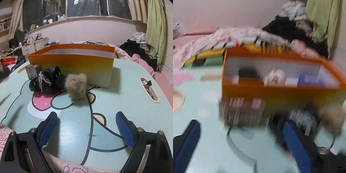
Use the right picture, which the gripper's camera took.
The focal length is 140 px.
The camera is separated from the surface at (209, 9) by 1198 mm.
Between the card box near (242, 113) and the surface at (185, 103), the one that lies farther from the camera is the surface at (185, 103).
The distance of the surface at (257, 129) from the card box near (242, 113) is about 40 mm.
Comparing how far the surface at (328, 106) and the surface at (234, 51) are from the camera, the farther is the surface at (234, 51).
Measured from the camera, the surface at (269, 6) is 1351 mm away.
